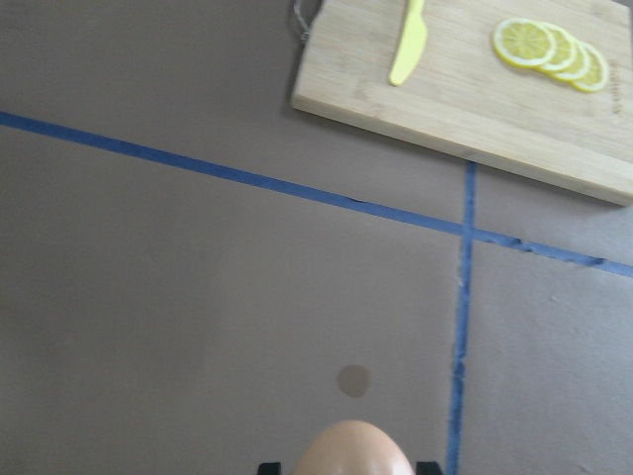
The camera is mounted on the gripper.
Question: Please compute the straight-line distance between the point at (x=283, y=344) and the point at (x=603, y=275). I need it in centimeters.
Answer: 28.7 cm

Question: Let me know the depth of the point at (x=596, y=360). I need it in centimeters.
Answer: 36.9 cm

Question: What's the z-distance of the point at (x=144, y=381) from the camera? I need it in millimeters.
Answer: 287 mm

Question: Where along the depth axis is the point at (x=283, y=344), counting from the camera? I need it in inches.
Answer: 12.4 in

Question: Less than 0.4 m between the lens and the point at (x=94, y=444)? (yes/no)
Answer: Yes

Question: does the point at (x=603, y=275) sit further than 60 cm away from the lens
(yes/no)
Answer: No

